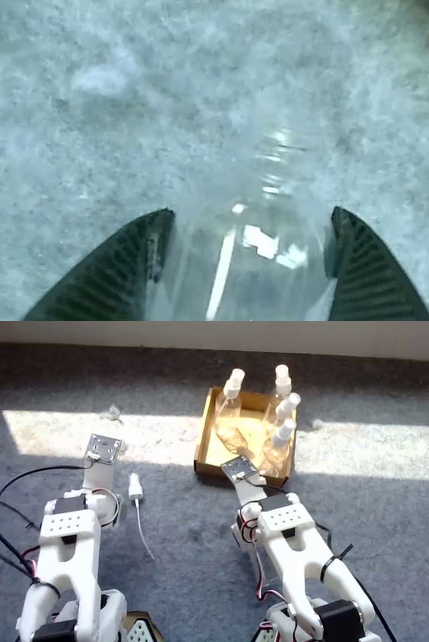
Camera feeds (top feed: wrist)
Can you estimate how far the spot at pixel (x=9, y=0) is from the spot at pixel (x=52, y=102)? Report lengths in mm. Best guess: 28mm.
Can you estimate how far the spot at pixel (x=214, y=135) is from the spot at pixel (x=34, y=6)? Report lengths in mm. Best guess: 58mm.
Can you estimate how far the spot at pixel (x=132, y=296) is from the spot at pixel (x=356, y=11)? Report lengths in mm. Best guess: 87mm.
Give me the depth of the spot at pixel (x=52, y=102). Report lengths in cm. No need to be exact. The depth is 12cm.
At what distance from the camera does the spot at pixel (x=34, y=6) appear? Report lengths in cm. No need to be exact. About 11cm from the camera.
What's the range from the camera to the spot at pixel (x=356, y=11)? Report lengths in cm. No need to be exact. Maybe 11cm.
